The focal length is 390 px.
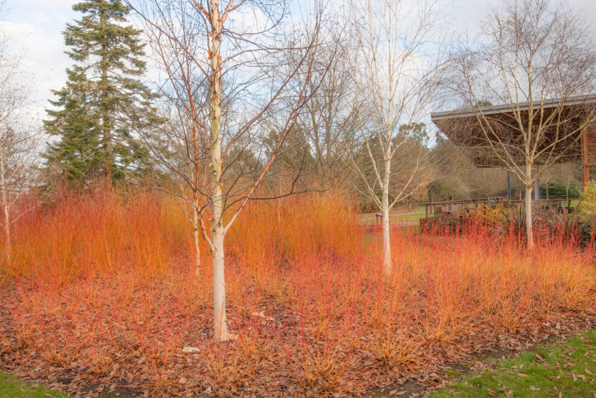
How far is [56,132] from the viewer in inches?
411

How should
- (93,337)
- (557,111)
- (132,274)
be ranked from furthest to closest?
(557,111) > (132,274) > (93,337)

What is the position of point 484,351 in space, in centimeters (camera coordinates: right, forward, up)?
(217, 459, -178)

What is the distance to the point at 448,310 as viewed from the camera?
477 cm

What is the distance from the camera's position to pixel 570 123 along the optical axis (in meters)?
10.6

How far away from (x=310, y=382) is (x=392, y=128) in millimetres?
4320

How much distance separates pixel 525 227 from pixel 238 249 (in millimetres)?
7978

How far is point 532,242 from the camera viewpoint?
9.30 meters

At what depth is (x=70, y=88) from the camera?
15686 mm

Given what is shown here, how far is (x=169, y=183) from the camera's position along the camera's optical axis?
887cm

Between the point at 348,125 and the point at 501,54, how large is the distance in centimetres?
452

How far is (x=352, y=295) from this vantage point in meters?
5.61

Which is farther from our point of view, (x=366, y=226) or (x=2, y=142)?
(x=366, y=226)

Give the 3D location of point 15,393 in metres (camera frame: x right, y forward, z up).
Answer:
(-2.62, 3.67, -1.81)

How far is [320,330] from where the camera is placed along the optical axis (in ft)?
14.4

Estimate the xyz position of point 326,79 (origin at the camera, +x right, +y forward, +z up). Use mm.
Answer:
(789, 10700, 3255)

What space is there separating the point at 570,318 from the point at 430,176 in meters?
3.03

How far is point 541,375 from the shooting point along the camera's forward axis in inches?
155

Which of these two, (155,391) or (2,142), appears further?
(2,142)

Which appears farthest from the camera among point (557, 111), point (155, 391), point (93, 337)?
point (557, 111)

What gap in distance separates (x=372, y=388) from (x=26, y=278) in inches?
279

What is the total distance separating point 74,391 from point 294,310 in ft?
9.26

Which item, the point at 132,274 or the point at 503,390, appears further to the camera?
the point at 132,274
